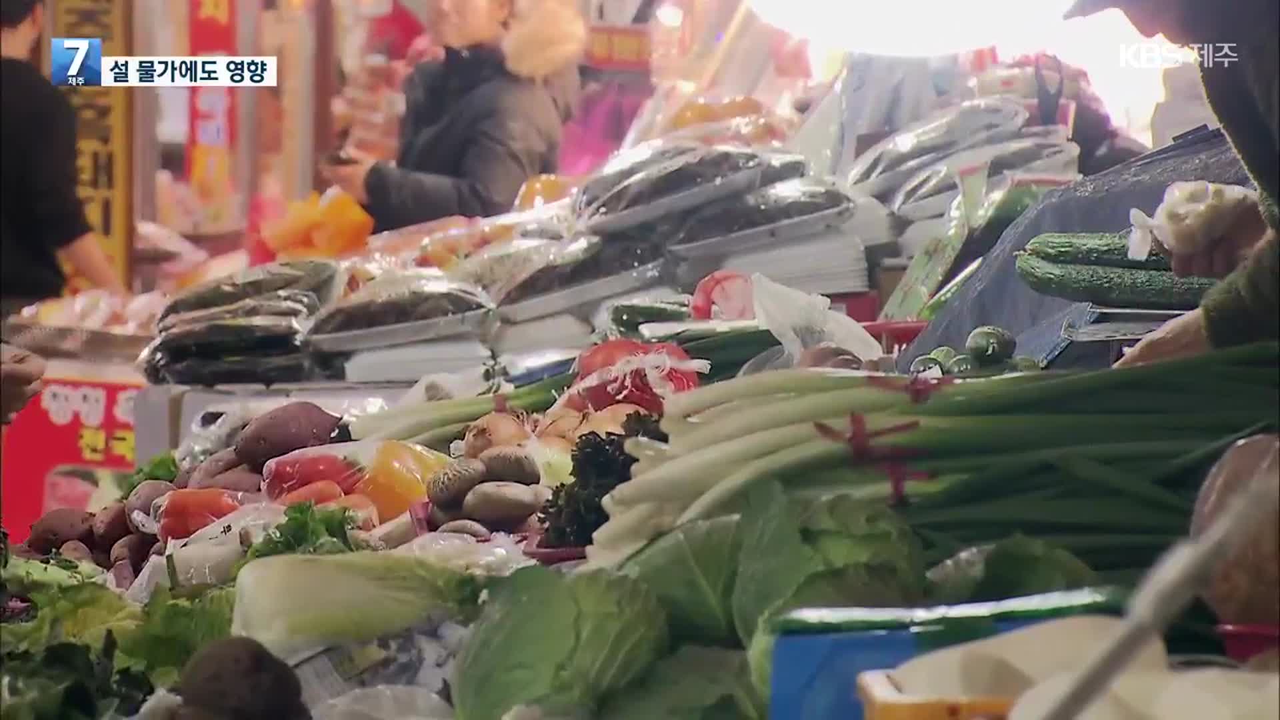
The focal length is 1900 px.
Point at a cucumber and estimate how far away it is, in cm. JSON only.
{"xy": [1114, 286], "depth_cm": 210.5}
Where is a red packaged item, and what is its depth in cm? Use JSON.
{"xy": [633, 376], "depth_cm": 239.3}
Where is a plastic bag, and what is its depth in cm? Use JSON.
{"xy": [997, 164], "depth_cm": 299.6}
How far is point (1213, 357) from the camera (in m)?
1.80
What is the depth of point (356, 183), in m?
3.56
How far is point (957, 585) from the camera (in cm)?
179.2
